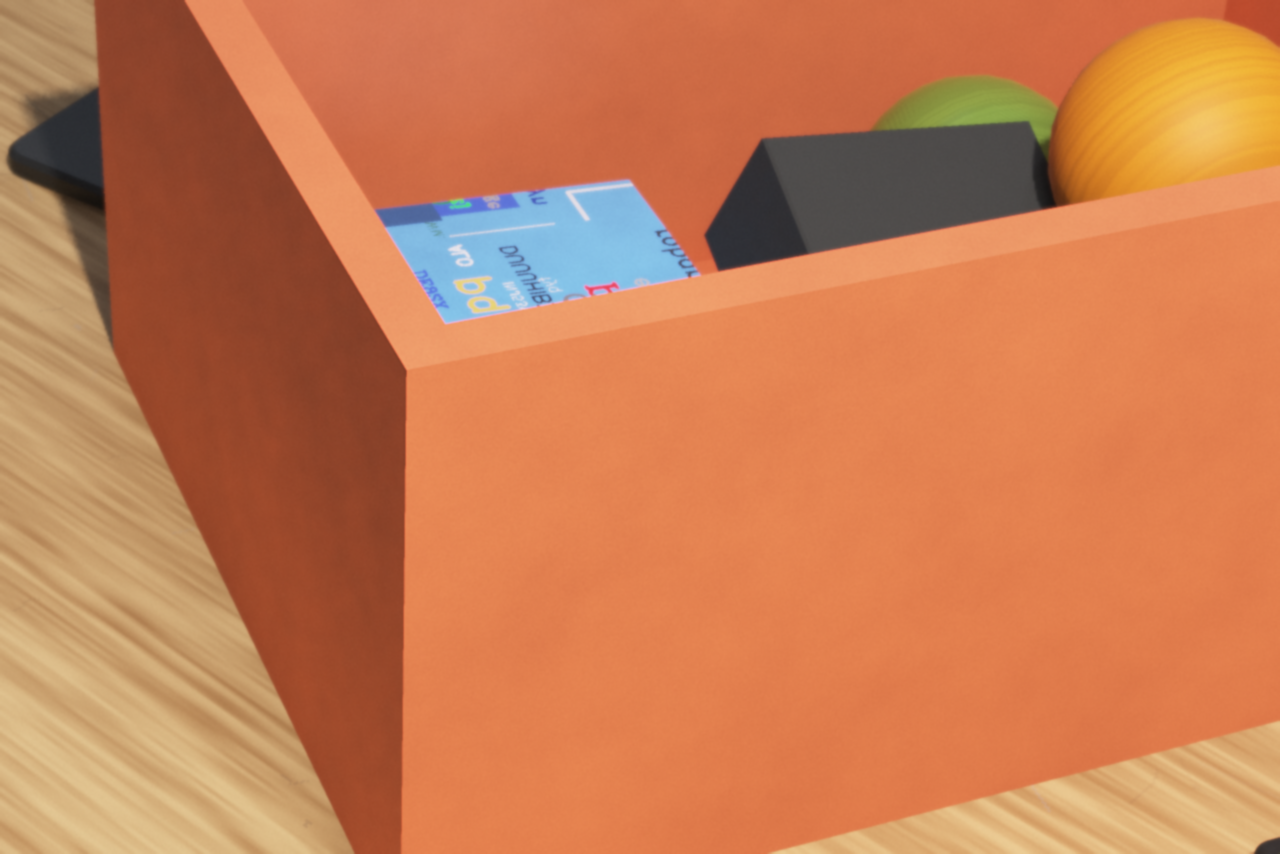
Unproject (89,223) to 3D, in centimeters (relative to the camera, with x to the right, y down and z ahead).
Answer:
(-17.4, -6.4, 100.4)

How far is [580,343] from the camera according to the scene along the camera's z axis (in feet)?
2.21

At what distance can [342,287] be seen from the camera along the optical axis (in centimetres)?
69.2

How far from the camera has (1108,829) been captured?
31.69 inches

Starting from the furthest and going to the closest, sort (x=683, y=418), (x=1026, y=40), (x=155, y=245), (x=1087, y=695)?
(x=1026, y=40) > (x=155, y=245) > (x=1087, y=695) > (x=683, y=418)

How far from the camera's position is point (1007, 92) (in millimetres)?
938

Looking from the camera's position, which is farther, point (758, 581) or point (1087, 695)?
point (1087, 695)

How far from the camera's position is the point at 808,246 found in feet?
2.73

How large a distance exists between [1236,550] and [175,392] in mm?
292

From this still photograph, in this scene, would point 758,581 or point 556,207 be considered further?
point 556,207

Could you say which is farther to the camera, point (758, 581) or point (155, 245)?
point (155, 245)

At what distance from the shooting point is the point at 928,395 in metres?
0.72

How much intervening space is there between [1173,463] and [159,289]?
0.932 ft

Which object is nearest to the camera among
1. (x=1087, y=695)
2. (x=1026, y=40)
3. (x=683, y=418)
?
(x=683, y=418)

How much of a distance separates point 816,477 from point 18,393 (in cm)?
30.5

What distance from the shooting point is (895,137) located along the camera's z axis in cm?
86.5

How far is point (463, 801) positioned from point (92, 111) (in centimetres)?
38.6

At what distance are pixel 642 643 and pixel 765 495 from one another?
0.150 ft

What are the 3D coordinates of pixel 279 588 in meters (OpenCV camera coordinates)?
(-0.091, 0.041, 0.804)

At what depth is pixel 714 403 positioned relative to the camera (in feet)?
2.29

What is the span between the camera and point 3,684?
827 millimetres

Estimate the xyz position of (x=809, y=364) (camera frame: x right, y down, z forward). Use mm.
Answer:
(37, -14, 701)

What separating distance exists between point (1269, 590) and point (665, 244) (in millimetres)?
201
